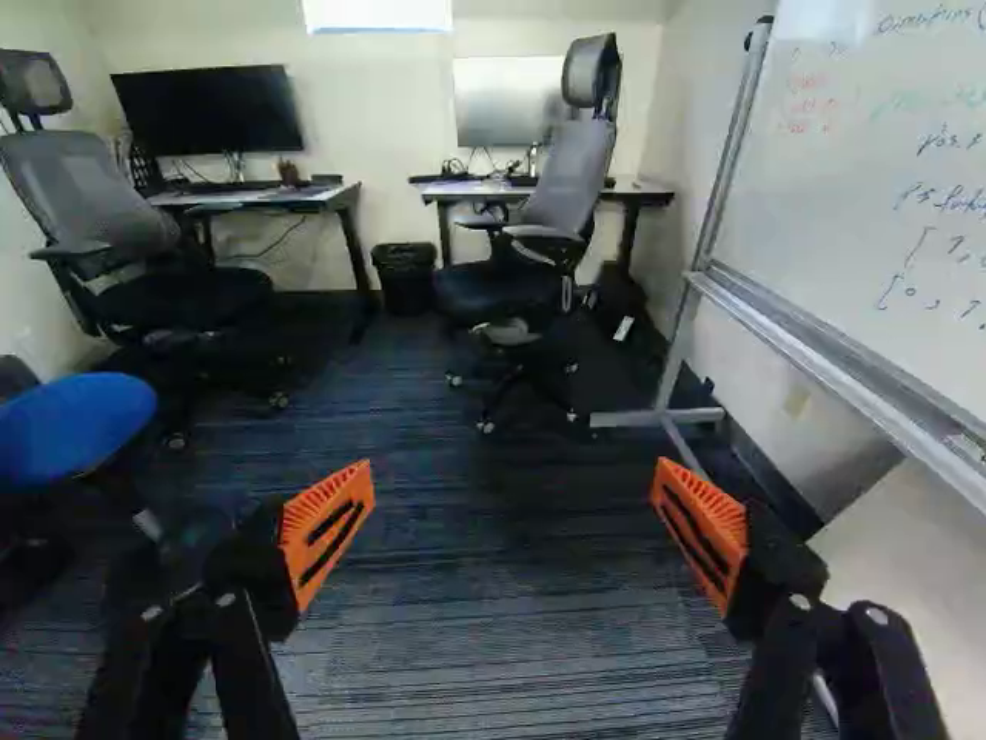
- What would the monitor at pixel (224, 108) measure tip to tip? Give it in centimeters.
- approximately 82 cm
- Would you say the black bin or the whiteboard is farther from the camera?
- the black bin
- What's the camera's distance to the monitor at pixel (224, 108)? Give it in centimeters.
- approximately 176 cm
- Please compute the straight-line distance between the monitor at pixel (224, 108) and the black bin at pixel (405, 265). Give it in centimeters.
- approximately 110 cm
